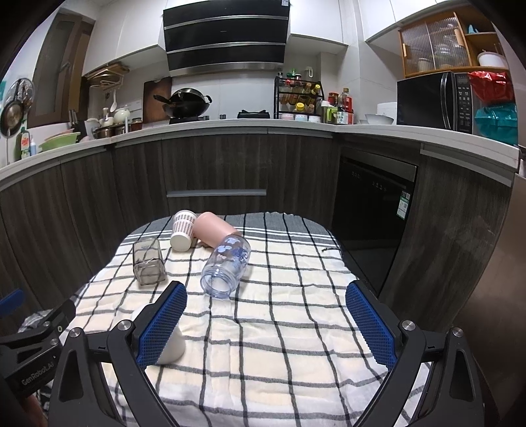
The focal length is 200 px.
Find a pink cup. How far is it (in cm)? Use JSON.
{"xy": [210, 229], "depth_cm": 45.0}
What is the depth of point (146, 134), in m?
0.909
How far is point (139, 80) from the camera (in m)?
1.158
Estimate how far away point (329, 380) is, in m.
0.187
